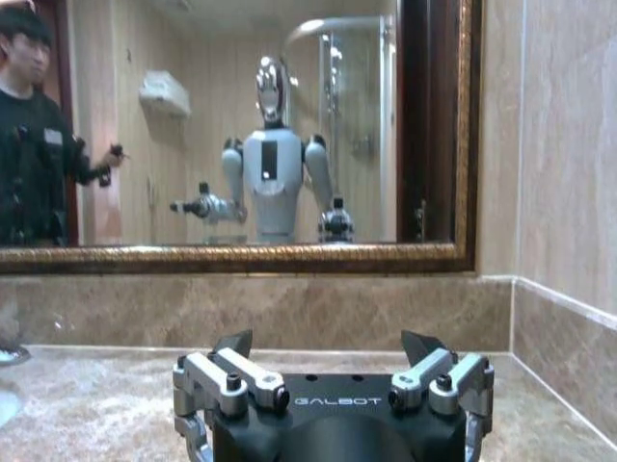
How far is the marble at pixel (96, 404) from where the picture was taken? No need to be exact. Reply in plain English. The marble at pixel (96, 404) sits about 53 centimetres away.
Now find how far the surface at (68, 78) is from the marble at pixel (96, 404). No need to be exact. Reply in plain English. That's roughly 236 centimetres.
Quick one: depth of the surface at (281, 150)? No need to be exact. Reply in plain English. 144 centimetres or so.
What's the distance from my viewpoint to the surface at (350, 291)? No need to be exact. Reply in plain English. Its depth is about 63 centimetres.
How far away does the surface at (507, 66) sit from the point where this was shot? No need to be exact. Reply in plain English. Around 57 centimetres.
